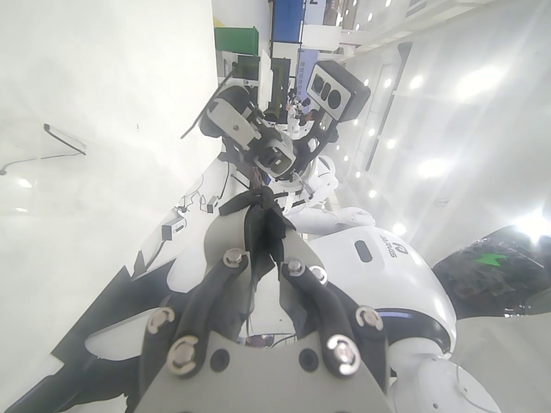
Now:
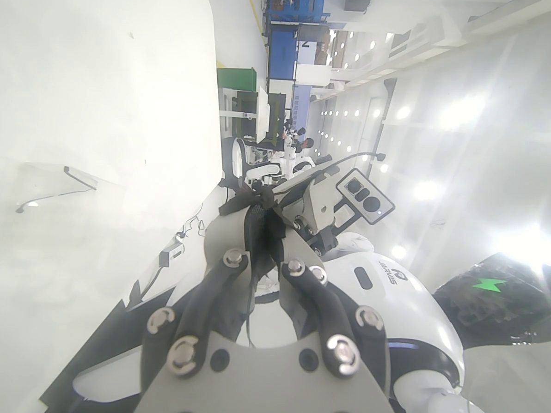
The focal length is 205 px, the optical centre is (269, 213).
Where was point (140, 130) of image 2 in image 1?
[129, 91]
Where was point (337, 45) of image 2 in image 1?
[348, 2]
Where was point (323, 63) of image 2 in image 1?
[333, 23]
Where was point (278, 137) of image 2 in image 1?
[281, 109]
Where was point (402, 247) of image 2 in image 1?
[403, 224]
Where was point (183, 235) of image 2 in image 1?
[184, 209]
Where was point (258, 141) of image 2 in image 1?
[259, 112]
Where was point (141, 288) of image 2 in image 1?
[145, 260]
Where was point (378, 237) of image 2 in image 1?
[380, 214]
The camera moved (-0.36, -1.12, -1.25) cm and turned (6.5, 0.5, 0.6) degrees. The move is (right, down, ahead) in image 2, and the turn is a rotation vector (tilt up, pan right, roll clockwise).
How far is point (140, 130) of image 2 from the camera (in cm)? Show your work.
In image 1: (129, 91)
Lens distortion: small
With the camera's turn undone = (129, 91) rotated by (-6.5, -0.5, -0.6) degrees = (133, 121)
Shift in y = 121 - 130 = -9 px, too small to triangulate
Depth ≈ 39.0 cm
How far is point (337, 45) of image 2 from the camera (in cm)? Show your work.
In image 1: (348, 2)
Lens distortion: small
With the camera's turn undone = (348, 2) rotated by (-6.5, -0.5, -0.6) degrees = (336, 45)
Shift in x = 336 - 337 = -1 px, too small to triangulate
Depth ≈ 573.3 cm
